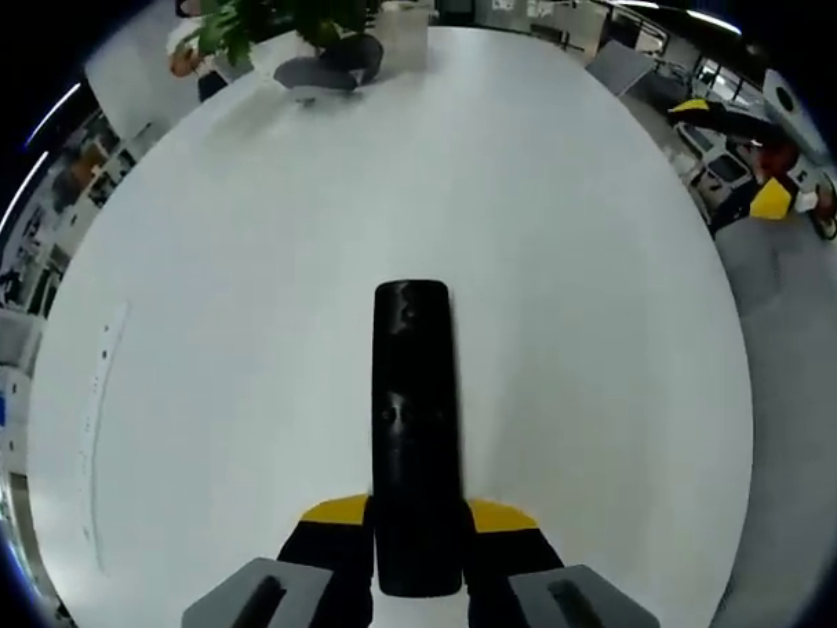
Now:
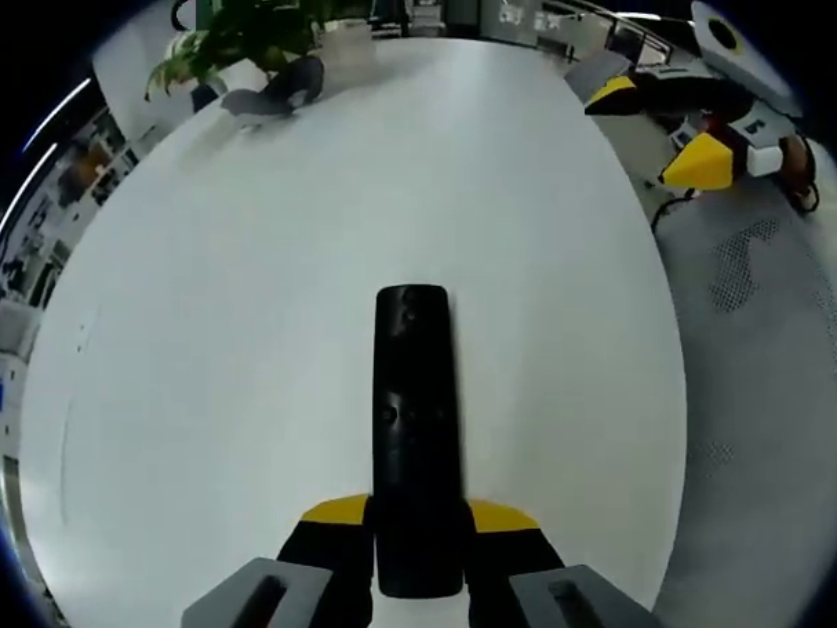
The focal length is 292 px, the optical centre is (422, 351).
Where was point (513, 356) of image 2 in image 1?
[661, 349]
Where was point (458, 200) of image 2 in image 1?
[587, 205]
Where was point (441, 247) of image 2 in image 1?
[594, 250]
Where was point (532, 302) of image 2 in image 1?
[663, 304]
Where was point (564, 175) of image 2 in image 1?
[647, 186]
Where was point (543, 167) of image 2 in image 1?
[631, 177]
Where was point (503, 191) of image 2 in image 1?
[615, 199]
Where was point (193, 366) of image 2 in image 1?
[337, 374]
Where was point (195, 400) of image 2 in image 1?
[351, 419]
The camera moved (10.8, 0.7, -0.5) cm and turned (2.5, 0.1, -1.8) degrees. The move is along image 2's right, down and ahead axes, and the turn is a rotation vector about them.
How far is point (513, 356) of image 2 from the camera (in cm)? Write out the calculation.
Match in image 1: (661, 349)
Lens distortion: too large to triangulate
Depth by eye ≈ 14.9 cm
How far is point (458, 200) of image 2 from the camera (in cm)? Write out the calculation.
Match in image 1: (587, 205)
Lens distortion: too large to triangulate
Depth by eye ≈ 19.4 cm
